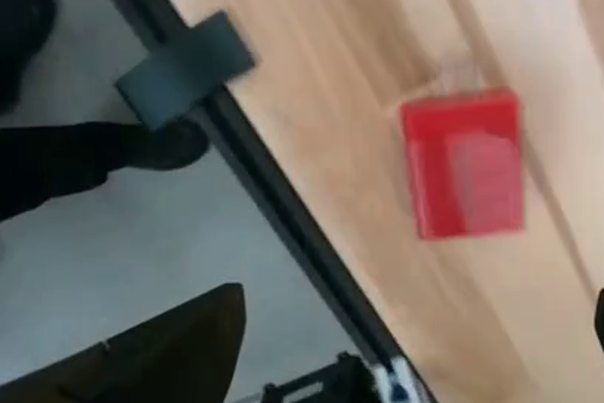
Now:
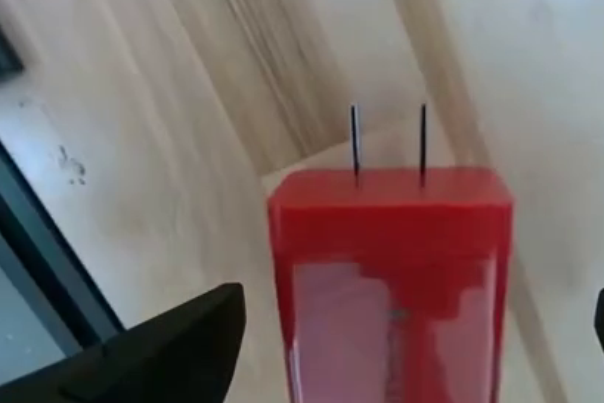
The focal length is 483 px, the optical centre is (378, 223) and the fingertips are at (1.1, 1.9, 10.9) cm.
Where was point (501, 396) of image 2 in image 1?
[526, 205]
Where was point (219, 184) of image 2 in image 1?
[361, 117]
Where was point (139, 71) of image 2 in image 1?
[317, 61]
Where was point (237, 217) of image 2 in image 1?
[370, 135]
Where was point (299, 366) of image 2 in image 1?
[420, 196]
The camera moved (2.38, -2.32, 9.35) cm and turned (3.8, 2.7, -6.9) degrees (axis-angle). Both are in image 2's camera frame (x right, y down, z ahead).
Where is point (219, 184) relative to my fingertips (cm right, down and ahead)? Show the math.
Same point in image 1: (361, 117)
Lens distortion: small
Corrected for the turn = (361, 117) rotated by (-3.8, -2.7, 6.9) degrees = (349, 147)
Shift in x = 349 − 219 = 130 px
Pixels from centre = 349 − 378 = -29 px
Depth = (focal length × move right − pixels from centre × move ahead) ÷ shift = (483 × 2.38 − (-29) × 9.35) ÷ 130 = (1149.54 − (-271.15)) ÷ 130 = 1420.69 ÷ 130 = 10.9 cm
Right of the camera = (x − centre x) × depth ÷ focal length = (219 − 378) × 10.9 ÷ 483 = -3.6 cm
Down from the camera = (y − centre y) × depth ÷ focal length = (184 − 223) × 10.9 ÷ 483 = -0.9 cm
From the fingertips = (right, down, depth) − fingertips = (-3.6, -0.9, 10.9) − (1.1, 1.9, 10.9) = (-4.7, -2.8, 0.0) cm
If I closed now, would that point be between the fingertips? no
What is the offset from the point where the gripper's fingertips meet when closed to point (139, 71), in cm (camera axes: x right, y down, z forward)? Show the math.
Same point in image 1: (317, 61)
Lens distortion: small
Corrected for the turn = (317, 61) rotated by (-3.8, -2.7, 6.9) degrees = (313, 88)
Shift in x = 313 − 139 = 174 px
Pixels from centre = 313 − 378 = -65 px
Depth = (focal length × move right − pixels from centre × move ahead) ÷ shift = (483 × 2.38 − (-65) × 9.35) ÷ 174 = (1149.54 − (-607.75)) ÷ 174 = 1757.29 ÷ 174 = 10.1 cm
Right of the camera = (x − centre x) × depth ÷ focal length = (139 − 378) × 10.1 ÷ 483 = -5.0 cm
Down from the camera = (y − centre y) × depth ÷ focal length = (71 − 223) × 10.1 ÷ 483 = -3.2 cm
From the fingertips = (right, down, depth) − fingertips = (-5.0, -3.2, 10.1) − (1.1, 1.9, 10.9) = (-6.1, -5.1, -0.8) cm
If I closed now, would that point be between the fingertips? no
